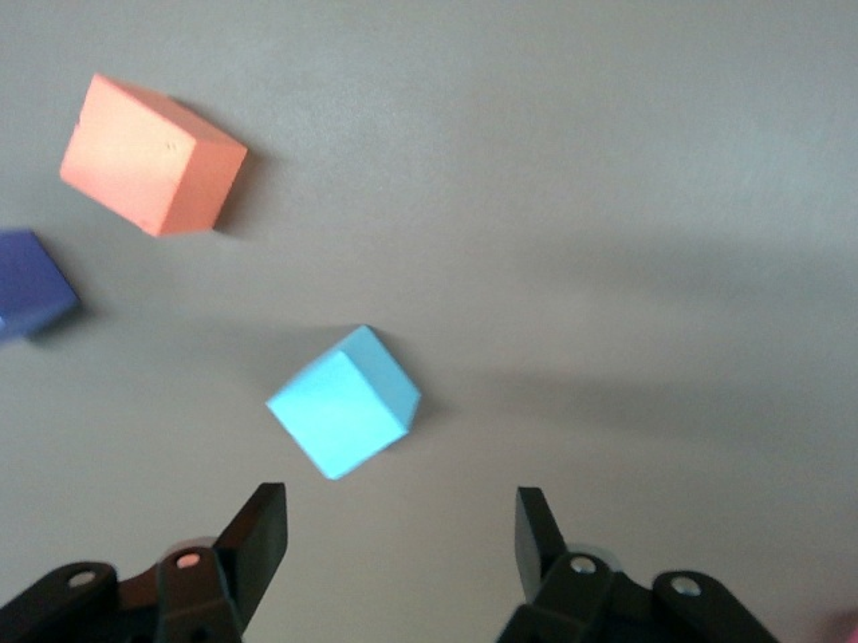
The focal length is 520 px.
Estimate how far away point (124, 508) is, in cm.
40.8
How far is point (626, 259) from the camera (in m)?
0.318
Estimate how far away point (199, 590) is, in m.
0.099
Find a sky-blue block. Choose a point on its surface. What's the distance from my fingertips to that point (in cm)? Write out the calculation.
Where the fingertips would meet: pixel (400, 523), depth: about 16.4 cm
Sky-blue block: pixel (350, 405), depth: about 29.9 cm
Ahead = object depth - fingertip depth = 29.9 - 16.4 = 13.5 cm
Right of the fingertips: about -3.7 cm
Down from the fingertips: about -1.7 cm
Total distance = sqrt(ahead^2 + right^2 + down^2) = sqrt(13.5^2 + (-3.7)^2 + (-1.7)^2) = 14.1 cm
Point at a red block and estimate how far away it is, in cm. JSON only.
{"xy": [144, 157], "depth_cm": 27.4}
